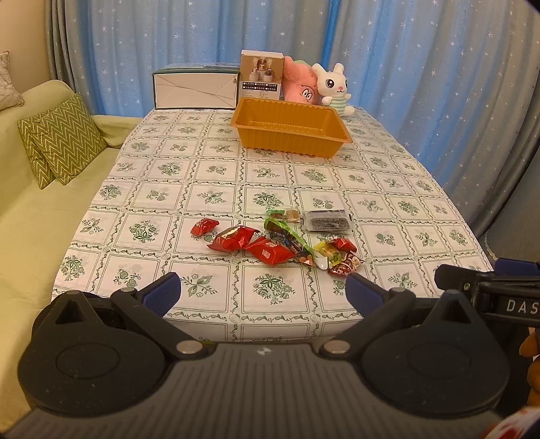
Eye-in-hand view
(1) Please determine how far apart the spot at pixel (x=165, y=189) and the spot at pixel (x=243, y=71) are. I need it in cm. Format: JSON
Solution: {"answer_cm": 48.4}
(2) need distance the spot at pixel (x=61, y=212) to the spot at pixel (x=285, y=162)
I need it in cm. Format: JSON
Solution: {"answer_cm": 94.5}
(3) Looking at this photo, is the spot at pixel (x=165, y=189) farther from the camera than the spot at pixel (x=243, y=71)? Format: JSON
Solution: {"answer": false}
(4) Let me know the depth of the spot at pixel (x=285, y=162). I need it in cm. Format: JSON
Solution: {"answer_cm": 55.7}
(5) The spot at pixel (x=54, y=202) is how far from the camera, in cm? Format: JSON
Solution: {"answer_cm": 84.4}
